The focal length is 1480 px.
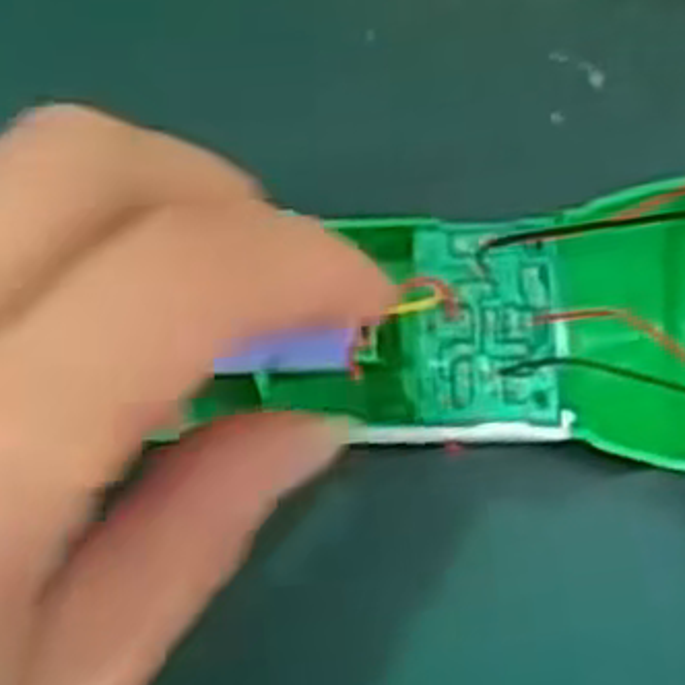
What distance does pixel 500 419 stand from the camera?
10.42 inches

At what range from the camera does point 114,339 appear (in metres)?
0.176

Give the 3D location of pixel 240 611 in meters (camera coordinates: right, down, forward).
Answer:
(-0.020, 0.052, 0.286)

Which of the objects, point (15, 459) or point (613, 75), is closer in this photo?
point (15, 459)

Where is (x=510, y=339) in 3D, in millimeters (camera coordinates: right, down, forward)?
(30, -1, 267)

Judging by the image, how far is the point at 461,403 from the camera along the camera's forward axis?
0.265 metres

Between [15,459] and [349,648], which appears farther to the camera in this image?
[349,648]

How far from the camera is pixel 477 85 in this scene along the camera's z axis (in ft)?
0.989

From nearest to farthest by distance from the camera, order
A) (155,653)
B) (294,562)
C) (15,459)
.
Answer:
(15,459) → (155,653) → (294,562)

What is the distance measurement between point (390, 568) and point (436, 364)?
0.046 meters

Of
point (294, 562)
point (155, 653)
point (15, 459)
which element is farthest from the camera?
point (294, 562)

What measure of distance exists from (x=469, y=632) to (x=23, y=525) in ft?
0.463

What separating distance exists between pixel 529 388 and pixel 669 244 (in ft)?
0.155

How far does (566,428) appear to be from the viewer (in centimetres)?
26.5

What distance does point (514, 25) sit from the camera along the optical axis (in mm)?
298

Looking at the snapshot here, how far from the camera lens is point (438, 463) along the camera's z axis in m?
0.289

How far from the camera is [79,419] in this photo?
0.171m

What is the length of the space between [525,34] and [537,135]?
2.0 centimetres

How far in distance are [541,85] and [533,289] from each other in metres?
0.053

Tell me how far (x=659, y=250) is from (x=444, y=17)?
2.52 inches

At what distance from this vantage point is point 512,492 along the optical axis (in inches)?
11.45

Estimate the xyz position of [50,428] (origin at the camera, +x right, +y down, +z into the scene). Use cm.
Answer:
(-3.3, 1.0, 16.9)
